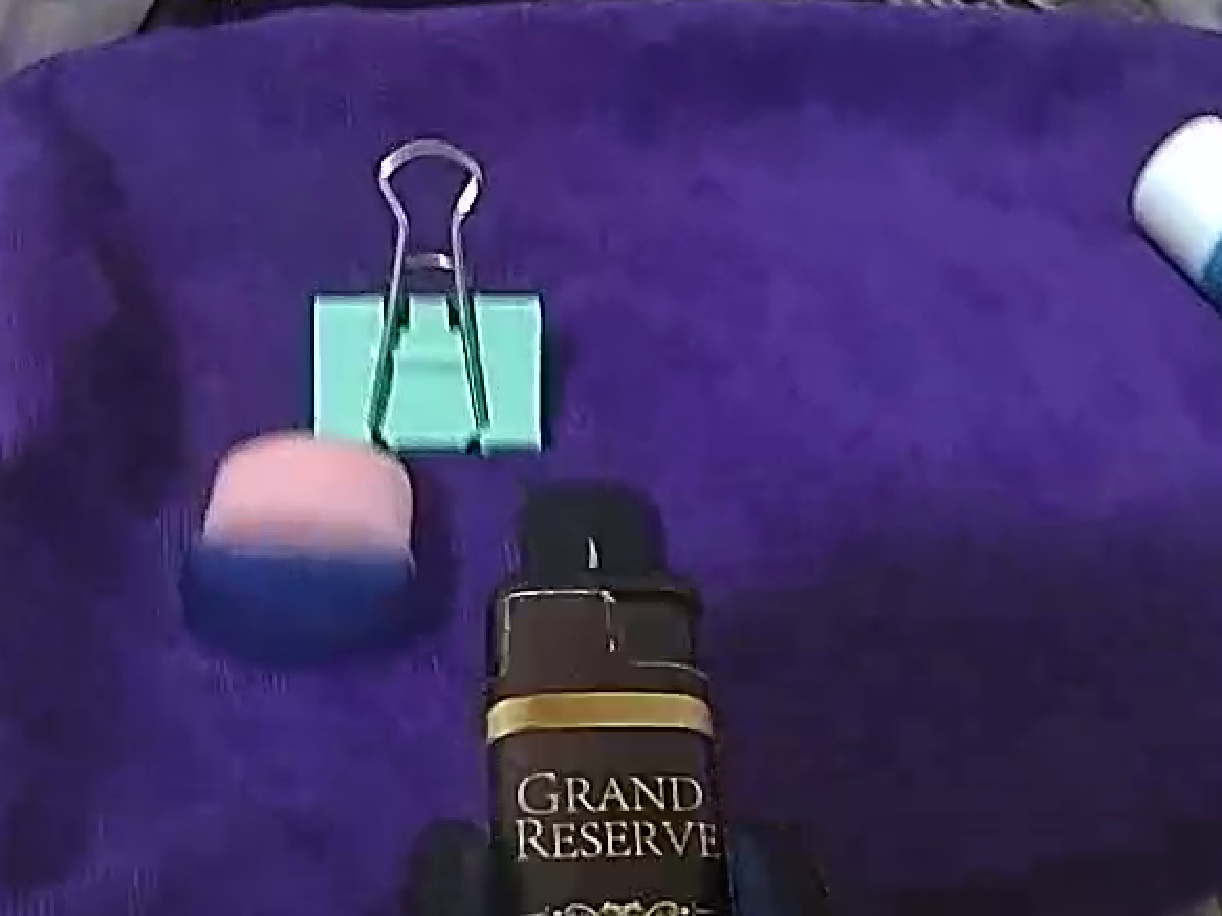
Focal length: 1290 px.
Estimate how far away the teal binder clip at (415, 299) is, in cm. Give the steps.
Physical size ≈ 4.1 cm
Endpoints: (311, 299), (539, 299)
Apparent size = 539 − 311 = 228 px
Distance from the camera = focal length × physical size / apparent size = 1290 × 4.1 / 228 = 23.2 cm
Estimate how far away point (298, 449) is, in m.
0.207
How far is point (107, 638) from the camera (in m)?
0.188
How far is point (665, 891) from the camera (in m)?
0.119
